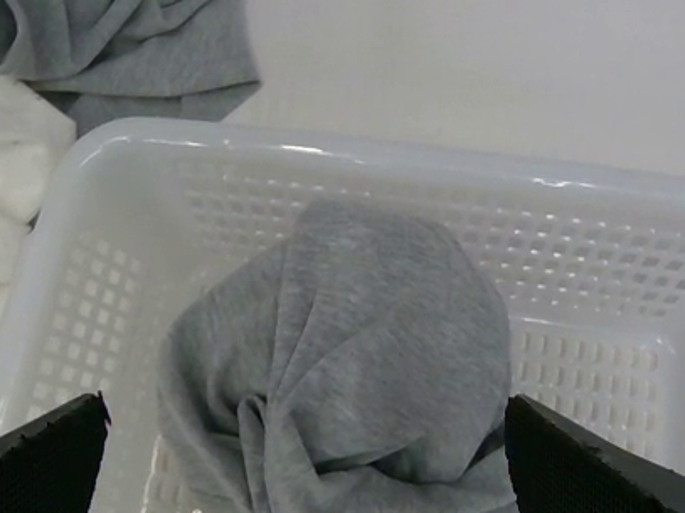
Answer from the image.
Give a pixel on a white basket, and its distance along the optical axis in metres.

(451,177), 0.283 m

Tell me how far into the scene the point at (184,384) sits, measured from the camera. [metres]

0.282

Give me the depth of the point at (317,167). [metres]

0.291

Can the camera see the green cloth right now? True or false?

false

